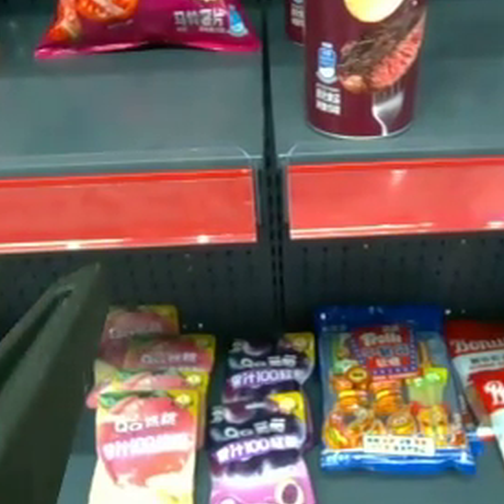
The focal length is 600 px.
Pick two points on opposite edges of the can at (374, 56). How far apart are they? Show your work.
True size ≈ 6.2 cm
Opposite edges: (306, 56), (420, 56)
Apparent size = 420 − 306 = 114 px
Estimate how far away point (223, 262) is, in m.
0.735
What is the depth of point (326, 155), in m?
0.319
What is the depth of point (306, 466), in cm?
64.4
